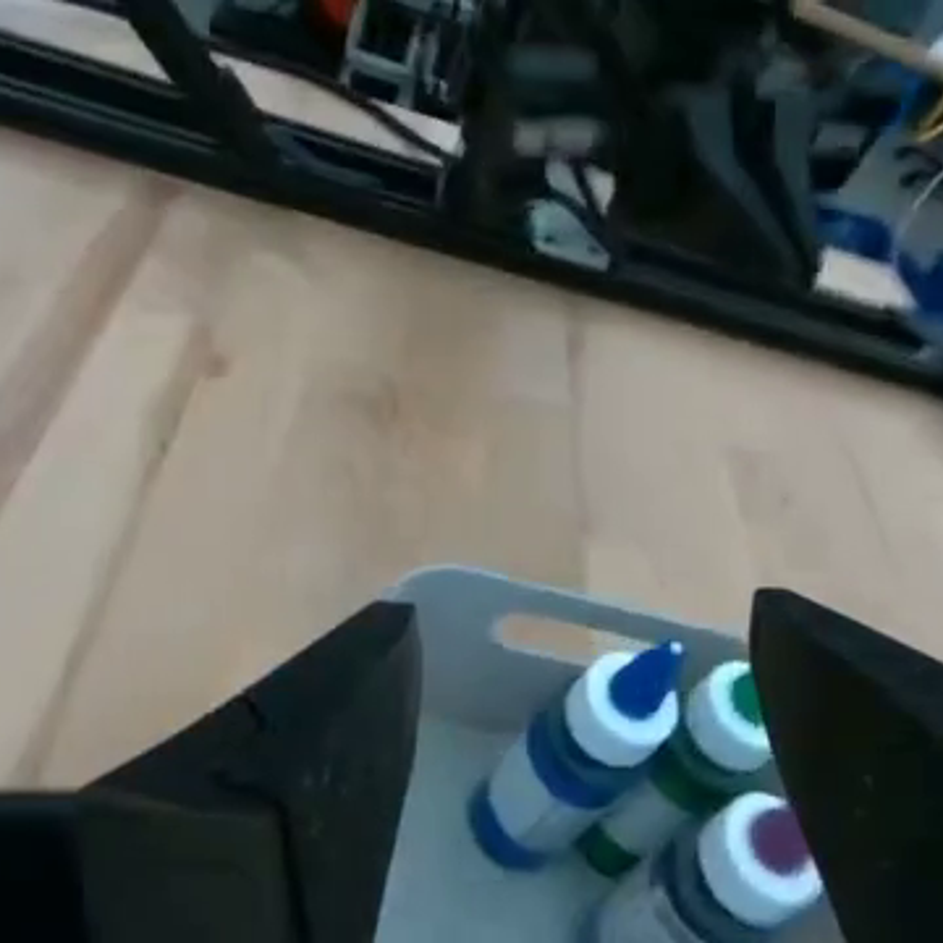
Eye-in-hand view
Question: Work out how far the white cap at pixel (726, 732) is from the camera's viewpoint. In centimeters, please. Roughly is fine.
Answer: 22 centimeters

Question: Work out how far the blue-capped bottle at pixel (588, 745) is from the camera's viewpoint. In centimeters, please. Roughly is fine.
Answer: 22 centimeters

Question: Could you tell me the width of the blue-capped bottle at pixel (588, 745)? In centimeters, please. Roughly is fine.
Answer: 3 centimeters

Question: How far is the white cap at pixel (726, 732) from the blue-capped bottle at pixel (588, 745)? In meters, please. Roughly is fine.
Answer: 0.04 meters

